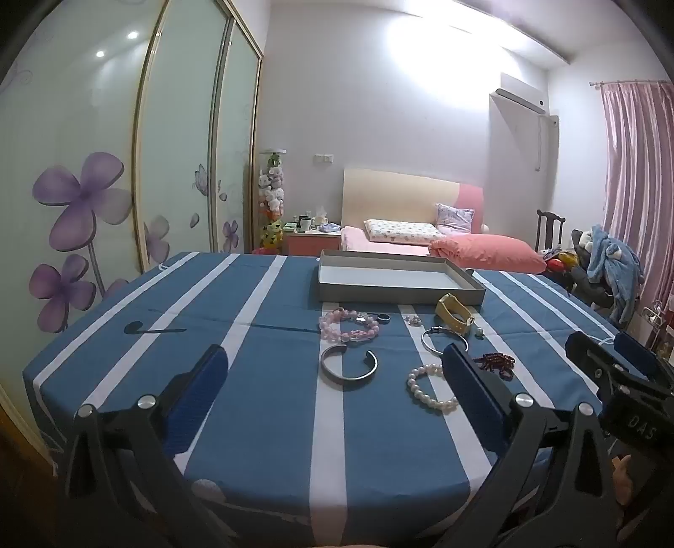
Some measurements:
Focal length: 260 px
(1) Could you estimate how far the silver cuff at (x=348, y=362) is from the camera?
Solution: approximately 0.301 metres
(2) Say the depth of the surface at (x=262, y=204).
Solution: approximately 2.231 metres
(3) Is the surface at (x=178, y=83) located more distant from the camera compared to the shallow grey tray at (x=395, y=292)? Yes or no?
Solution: yes
